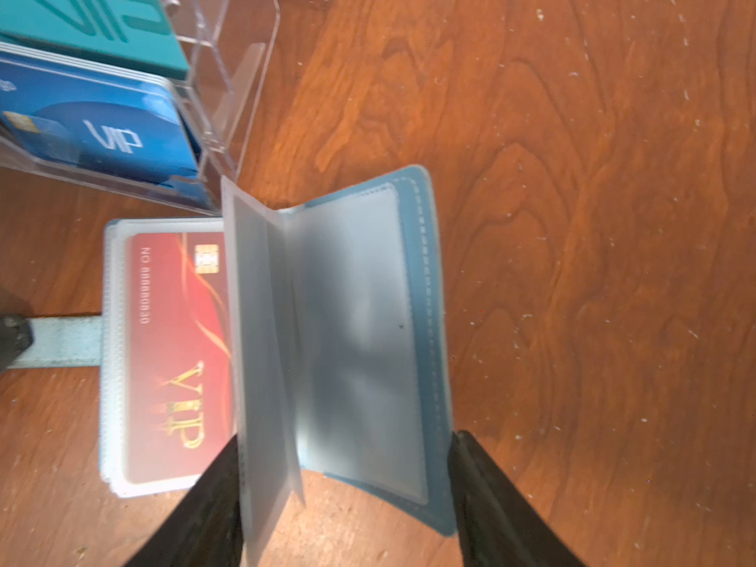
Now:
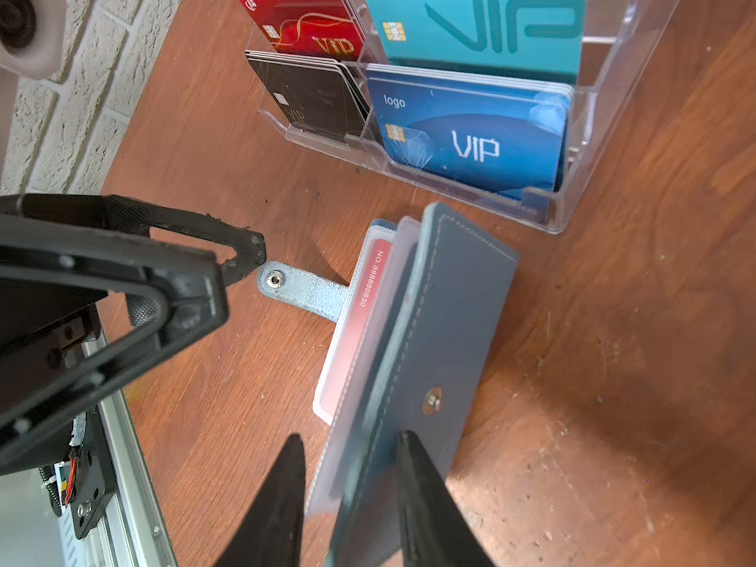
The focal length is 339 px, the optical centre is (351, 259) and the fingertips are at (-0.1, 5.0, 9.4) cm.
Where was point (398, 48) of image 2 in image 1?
out of view
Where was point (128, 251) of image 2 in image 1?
out of view
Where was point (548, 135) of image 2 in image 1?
[170, 125]
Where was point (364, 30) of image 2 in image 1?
out of view
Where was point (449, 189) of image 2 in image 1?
[116, 186]
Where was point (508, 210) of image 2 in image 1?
[177, 200]
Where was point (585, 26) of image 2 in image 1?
[172, 25]
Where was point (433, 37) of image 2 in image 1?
[31, 10]
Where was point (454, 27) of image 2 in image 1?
[48, 3]
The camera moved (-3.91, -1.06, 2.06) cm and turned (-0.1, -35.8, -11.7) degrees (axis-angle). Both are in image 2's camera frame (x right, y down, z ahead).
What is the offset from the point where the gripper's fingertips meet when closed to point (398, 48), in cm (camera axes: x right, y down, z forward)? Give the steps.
In image 1: out of view, so can't triangulate
Estimated depth ≈ 15.5 cm
Right of the camera ≈ 2.2 cm
Down from the camera ≈ -9.1 cm
From the fingertips = (right, down, depth) - fingertips = (2.2, -9.1, 15.5) - (-0.1, 5.0, 9.4) = (2.3, -14.1, 6.1) cm
Between the fingers? no
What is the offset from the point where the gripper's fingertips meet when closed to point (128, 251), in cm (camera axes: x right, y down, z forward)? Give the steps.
In image 1: out of view, so can't triangulate
Estimated depth ≈ 7.6 cm
Right of the camera = (x - centre x) · depth / focal length = (128 - 351) · 7.6 / 339 = -5.0 cm
Down from the camera = (y - centre y) · depth / focal length = (251 - 259) · 7.6 / 339 = -0.2 cm
From the fingertips = (right, down, depth) - fingertips = (-5.0, -0.2, 7.6) - (-0.1, 5.0, 9.4) = (-4.9, -5.2, -1.8) cm
Between the fingers? no
